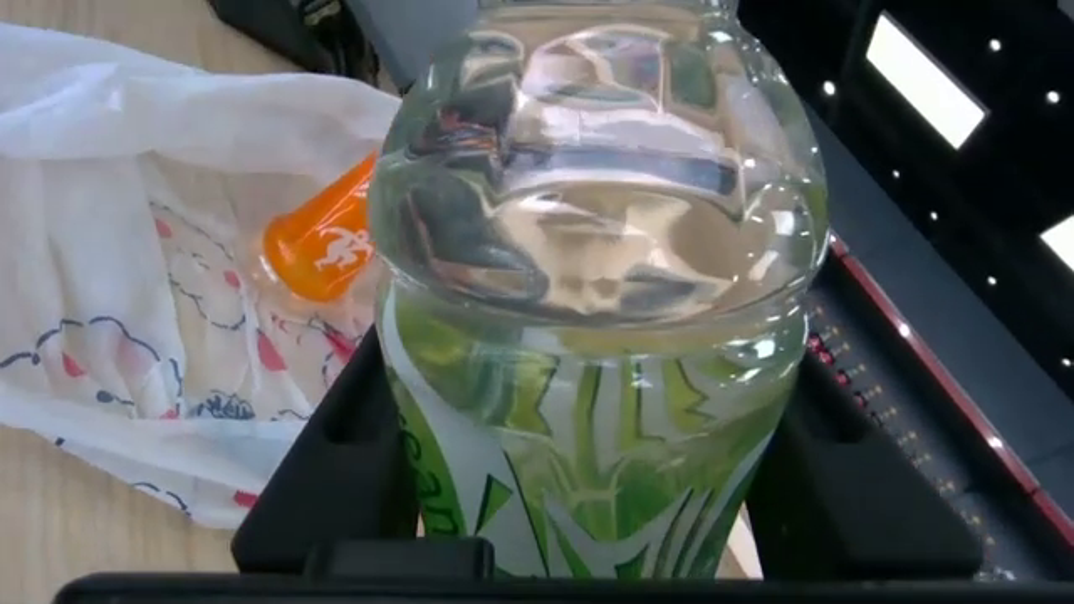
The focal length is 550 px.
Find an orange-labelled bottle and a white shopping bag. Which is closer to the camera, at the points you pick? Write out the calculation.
Orange-labelled bottle: pixel (314, 240), depth ≈ 34.8 cm
White shopping bag: pixel (165, 374), depth ≈ 25.8 cm
Comparison: 25.8 < 34.8
Closer: white shopping bag
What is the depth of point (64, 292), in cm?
23.5
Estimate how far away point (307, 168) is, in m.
0.415
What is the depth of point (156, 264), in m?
0.291
